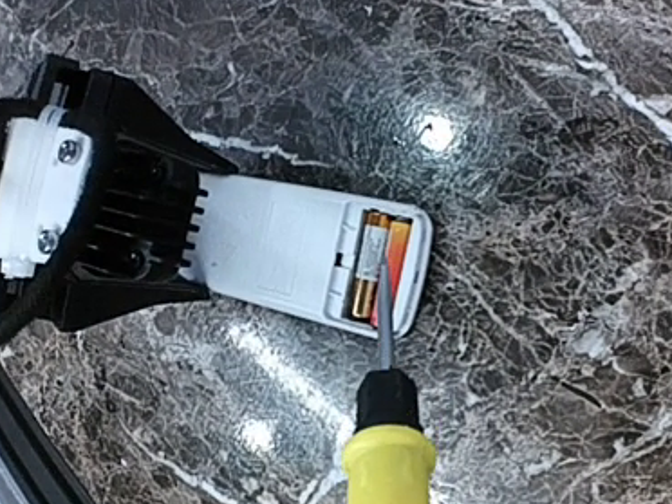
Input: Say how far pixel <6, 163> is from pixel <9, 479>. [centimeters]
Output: Roughly 30.4 cm.
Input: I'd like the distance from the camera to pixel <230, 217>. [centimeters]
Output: Roughly 27.3 cm.
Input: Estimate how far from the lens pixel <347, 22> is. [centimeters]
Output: Roughly 28.4 cm.
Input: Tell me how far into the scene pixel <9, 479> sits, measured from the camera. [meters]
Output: Roughly 0.381 m.
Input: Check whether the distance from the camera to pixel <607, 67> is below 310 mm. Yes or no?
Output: Yes.
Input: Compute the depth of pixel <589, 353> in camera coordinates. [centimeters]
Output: Roughly 21.2 cm.
